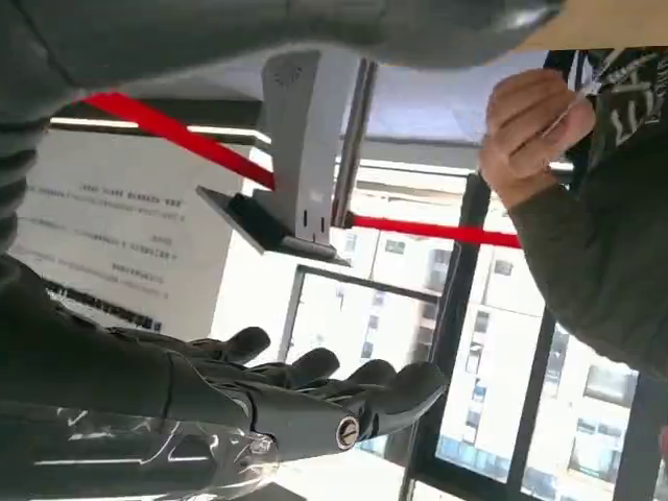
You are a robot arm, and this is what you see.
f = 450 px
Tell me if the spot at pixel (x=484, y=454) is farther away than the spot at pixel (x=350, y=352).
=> no
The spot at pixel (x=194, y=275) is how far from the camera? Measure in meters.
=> The spot at pixel (x=194, y=275) sits about 3.25 m away.
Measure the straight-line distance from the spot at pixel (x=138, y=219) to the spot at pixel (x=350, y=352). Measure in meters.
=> Somewhere around 2.05 m.
